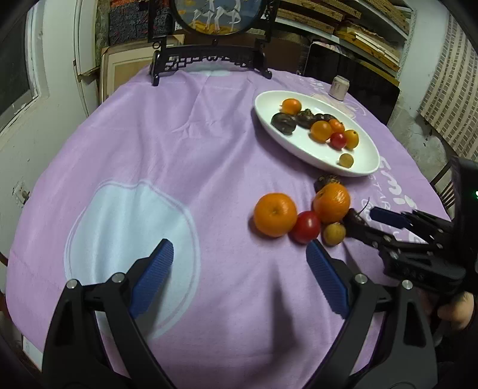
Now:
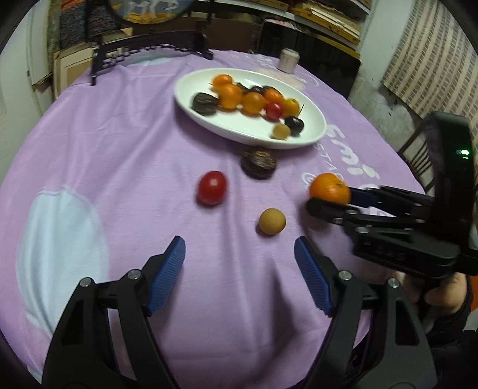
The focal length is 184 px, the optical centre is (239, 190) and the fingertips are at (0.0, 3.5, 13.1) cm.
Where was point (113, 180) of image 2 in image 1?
[206, 185]
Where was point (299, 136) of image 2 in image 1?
[360, 166]
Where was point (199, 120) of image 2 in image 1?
[281, 140]
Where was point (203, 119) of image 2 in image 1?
[286, 140]
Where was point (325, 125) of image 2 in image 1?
[379, 158]
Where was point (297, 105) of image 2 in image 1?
[357, 137]
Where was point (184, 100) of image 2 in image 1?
[267, 120]
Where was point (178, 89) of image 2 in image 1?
[257, 106]
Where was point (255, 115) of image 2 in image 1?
[322, 141]
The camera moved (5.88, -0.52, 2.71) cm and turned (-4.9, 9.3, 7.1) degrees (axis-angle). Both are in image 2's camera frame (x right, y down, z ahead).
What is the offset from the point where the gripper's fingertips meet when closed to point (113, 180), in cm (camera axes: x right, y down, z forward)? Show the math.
Match in image 1: (206, 185)
Lens distortion: too large to triangulate
Depth: about 15.2 cm
Right of the camera: about -12.5 cm
Down from the camera: about -1.0 cm
Offset = (right, down, depth) - fingertips = (-12.5, -1.0, 15.2) - (0.0, 3.5, 13.1) = (-12.5, -4.5, 2.1) cm
Between the fingers? no
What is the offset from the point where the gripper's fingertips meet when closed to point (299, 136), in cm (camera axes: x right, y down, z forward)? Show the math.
Match in image 1: (360, 166)
Lens distortion: too large to triangulate
Depth: about 26.7 cm
Right of the camera: about 9.3 cm
Down from the camera: about -8.3 cm
Offset = (right, down, depth) - fingertips = (9.3, -8.3, 26.7) - (0.0, 3.5, 13.1) = (9.3, -11.8, 13.6) cm
Between the fingers? no
